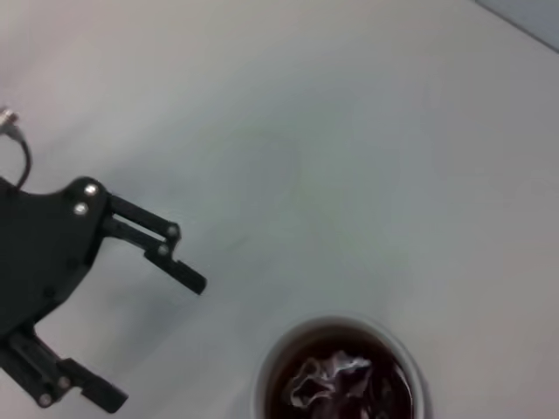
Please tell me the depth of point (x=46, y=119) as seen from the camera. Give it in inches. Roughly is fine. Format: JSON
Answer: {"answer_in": 18}
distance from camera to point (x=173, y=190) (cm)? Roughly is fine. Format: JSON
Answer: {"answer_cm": 40}
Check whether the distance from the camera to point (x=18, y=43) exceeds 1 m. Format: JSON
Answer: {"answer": false}
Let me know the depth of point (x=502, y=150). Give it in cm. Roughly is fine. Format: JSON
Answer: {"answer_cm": 36}
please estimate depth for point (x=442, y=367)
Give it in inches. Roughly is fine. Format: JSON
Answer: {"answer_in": 12}
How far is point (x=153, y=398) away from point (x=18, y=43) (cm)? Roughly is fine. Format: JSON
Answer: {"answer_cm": 36}
